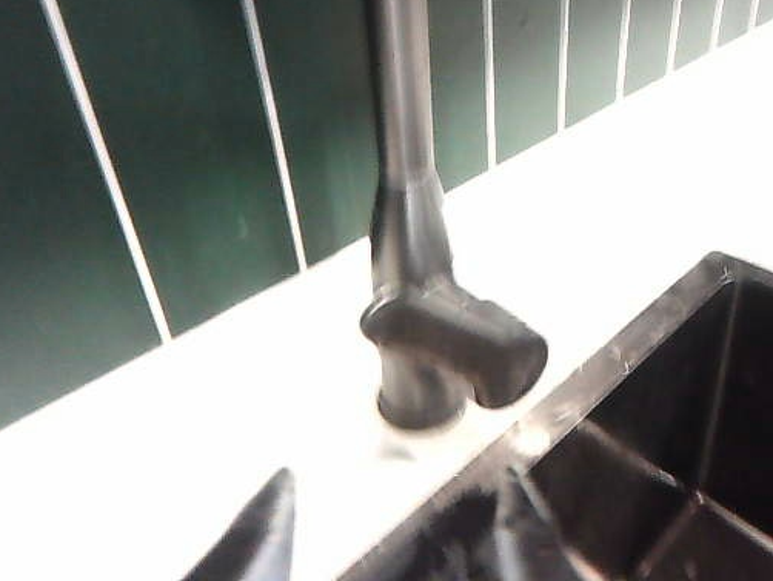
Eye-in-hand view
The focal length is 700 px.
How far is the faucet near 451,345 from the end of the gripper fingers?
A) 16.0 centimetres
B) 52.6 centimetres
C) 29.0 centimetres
A) 16.0 centimetres
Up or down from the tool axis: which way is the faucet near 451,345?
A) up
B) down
B) down
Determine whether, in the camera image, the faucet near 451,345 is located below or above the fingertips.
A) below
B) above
B) above
